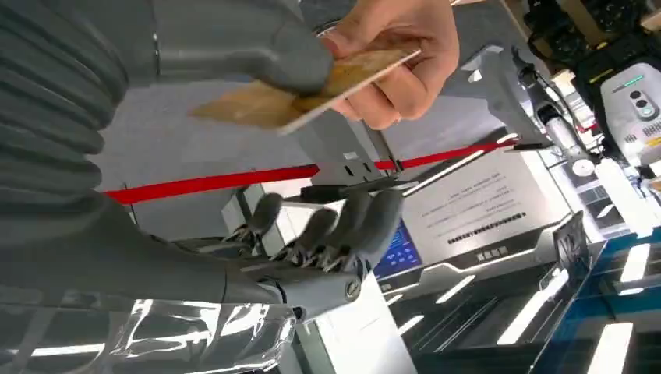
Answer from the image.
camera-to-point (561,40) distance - 1.6m
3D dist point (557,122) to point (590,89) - 0.2m
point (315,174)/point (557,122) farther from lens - point (557,122)
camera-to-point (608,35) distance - 1.5m
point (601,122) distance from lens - 1.5m
